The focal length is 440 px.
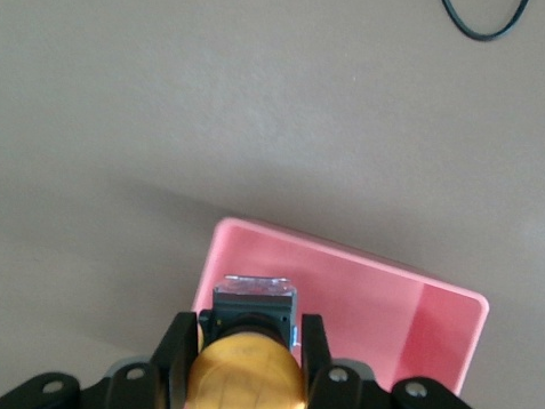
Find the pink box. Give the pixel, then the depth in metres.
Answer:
[403,304], 0.297 metres

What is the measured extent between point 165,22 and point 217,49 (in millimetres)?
38

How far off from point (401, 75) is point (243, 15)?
0.110 m

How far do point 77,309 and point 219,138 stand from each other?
15.0 cm

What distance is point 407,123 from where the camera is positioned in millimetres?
285

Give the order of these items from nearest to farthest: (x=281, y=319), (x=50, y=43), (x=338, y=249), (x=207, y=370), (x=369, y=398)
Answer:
1. (x=369, y=398)
2. (x=207, y=370)
3. (x=281, y=319)
4. (x=338, y=249)
5. (x=50, y=43)

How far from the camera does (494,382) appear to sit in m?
0.303

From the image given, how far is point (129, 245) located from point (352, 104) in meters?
0.174

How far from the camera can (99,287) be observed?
0.301m

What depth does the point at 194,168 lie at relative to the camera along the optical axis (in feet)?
0.955

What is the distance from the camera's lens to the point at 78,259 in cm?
29.9

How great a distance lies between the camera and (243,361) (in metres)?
0.139

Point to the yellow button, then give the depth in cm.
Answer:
[249, 387], 13.9 cm

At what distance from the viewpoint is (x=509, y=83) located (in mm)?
281

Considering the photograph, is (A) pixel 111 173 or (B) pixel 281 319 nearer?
(B) pixel 281 319

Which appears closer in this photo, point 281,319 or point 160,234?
point 281,319

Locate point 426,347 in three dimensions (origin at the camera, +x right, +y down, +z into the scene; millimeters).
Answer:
(94, 87, 272)

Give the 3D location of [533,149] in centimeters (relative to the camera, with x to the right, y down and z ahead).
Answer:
(17.2, -3.6, 28.5)

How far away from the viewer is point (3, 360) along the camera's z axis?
0.307m
